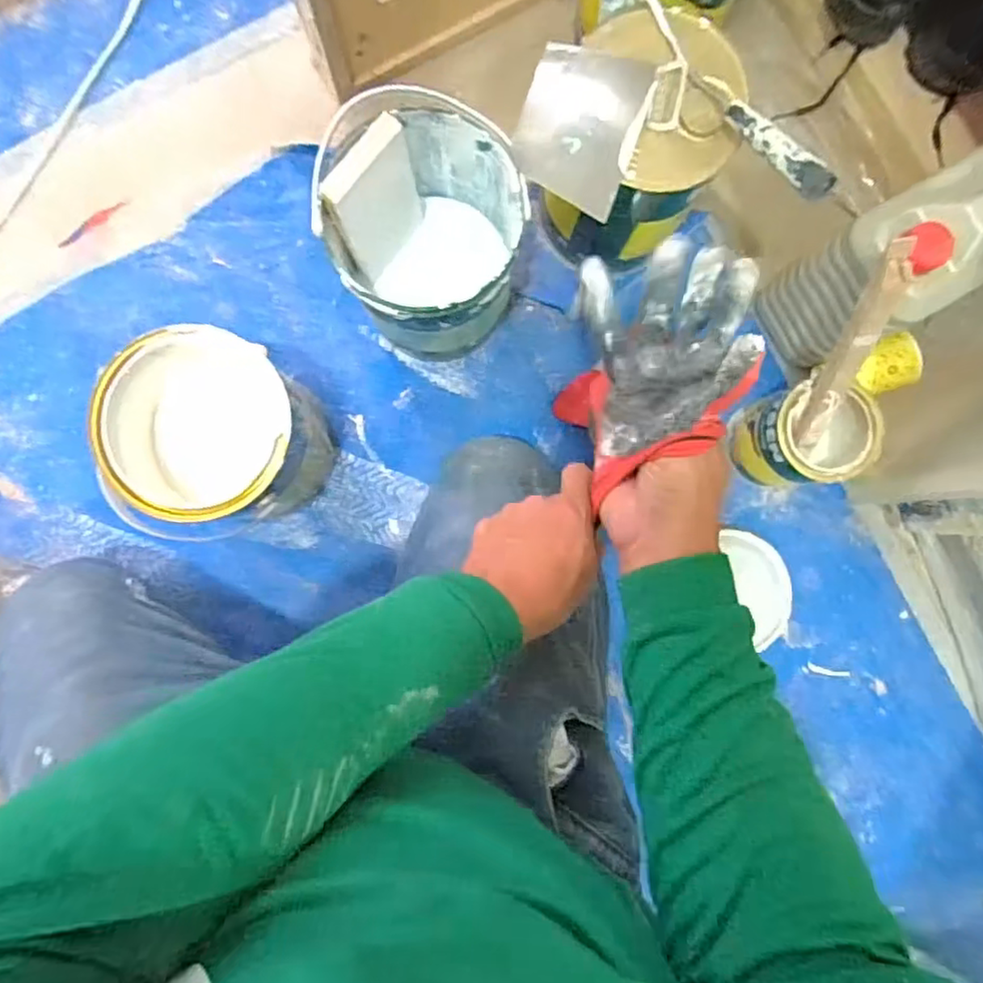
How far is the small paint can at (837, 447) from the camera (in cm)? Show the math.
Edges: (728, 431), (884, 431)
Real span parallel to the image plane ≈ 17.0 cm
Apparent span = 884 - 728 = 156 px
Focal length ≈ 640 px
Distance from the camera = focal length * real span / apparent span = 640 * 17.0 / 156 = 69.7 cm
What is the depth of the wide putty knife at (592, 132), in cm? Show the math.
Edges: (631, 58), (579, 211)
Real span parallel to the image plane ≈ 14.0 cm
Apparent span = sqrt((631 - 579)^2 + (211 - 58)^2) = 162 px
Distance from the camera = focal length * real span / apparent span = 640 * 14.0 / 162 = 55.3 cm
